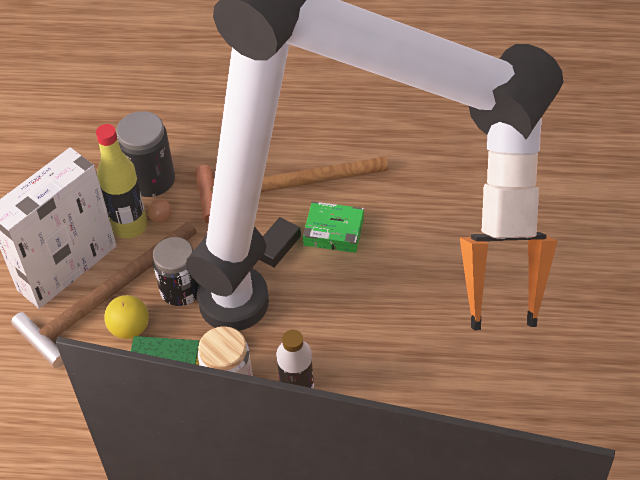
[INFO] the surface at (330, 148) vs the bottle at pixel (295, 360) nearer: bottle at pixel (295, 360)
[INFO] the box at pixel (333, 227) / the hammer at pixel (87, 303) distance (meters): 0.41
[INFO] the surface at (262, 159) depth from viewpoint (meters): 1.58
